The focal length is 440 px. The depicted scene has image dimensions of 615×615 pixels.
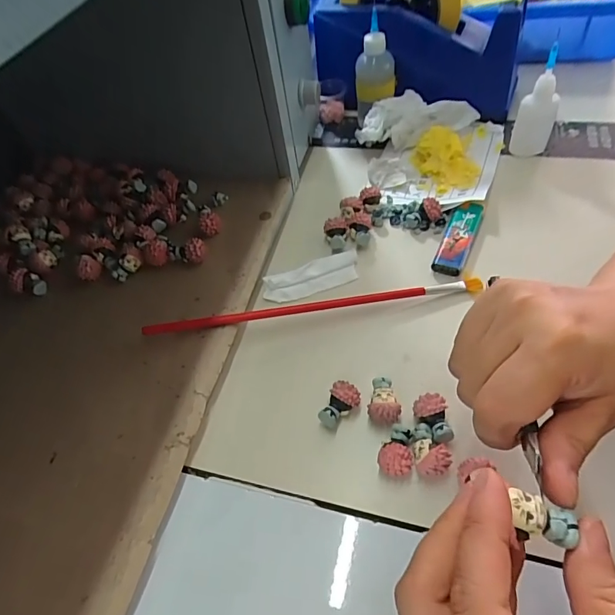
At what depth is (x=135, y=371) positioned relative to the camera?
30.9 centimetres

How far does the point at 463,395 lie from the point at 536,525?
59mm

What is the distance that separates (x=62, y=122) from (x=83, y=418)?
311mm

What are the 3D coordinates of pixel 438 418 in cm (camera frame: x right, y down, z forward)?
(7.8, 6.6, 26.2)

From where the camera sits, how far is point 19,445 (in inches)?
11.26

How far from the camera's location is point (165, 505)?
0.255m

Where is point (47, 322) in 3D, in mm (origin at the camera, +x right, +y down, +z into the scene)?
(-203, 12, 346)

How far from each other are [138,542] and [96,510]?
3.3 cm

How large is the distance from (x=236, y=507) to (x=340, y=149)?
1.155ft

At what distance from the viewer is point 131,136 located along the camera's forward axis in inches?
17.19

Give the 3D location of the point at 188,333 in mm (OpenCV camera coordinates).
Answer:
(-85, 19, 316)

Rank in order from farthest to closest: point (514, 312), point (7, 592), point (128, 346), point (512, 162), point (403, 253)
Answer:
point (512, 162)
point (403, 253)
point (128, 346)
point (7, 592)
point (514, 312)

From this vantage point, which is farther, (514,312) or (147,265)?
(147,265)

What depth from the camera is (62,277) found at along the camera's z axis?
0.377 m

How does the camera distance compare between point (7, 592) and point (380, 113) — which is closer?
point (7, 592)

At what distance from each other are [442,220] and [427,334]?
4.47 inches

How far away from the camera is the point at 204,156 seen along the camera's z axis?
42.5 centimetres

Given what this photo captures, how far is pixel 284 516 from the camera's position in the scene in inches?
10.02

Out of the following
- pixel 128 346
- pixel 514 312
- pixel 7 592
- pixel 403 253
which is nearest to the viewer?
pixel 514 312

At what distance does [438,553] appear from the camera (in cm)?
14.4

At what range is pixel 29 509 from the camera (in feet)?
0.846

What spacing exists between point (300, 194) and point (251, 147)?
0.061 meters

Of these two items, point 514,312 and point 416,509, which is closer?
point 514,312
